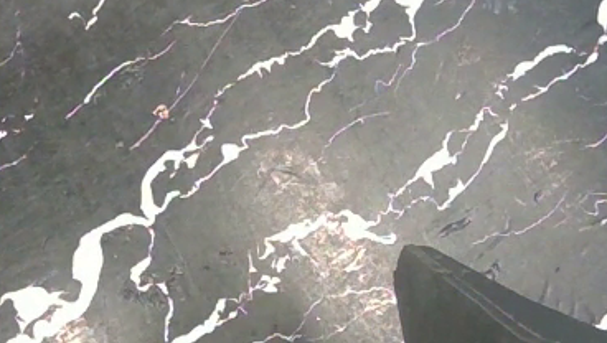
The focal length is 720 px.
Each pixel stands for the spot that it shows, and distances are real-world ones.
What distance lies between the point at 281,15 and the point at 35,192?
12.3 centimetres

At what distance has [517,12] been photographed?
30.2cm

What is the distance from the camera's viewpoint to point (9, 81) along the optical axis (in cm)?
28.2

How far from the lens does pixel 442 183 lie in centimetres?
28.6

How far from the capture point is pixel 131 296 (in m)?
0.27

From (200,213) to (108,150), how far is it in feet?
0.15

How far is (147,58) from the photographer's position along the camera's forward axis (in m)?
0.29

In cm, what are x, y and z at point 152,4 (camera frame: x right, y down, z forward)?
(-6.3, -7.0, 29.3)

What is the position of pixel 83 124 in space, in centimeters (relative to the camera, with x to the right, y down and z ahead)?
(-8.9, -1.9, 28.1)

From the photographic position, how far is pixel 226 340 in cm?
26.9

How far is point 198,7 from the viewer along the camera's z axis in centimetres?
29.3

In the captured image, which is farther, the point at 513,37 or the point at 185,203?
the point at 513,37

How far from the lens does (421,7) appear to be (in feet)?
0.98

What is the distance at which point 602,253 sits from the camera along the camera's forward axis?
0.935ft

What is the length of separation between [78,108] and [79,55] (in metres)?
0.02

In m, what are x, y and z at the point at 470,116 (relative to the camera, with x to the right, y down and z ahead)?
(0.064, -0.022, 0.292)

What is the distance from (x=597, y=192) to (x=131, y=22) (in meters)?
0.20

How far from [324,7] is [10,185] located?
0.15 meters

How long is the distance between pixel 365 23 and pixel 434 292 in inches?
7.34
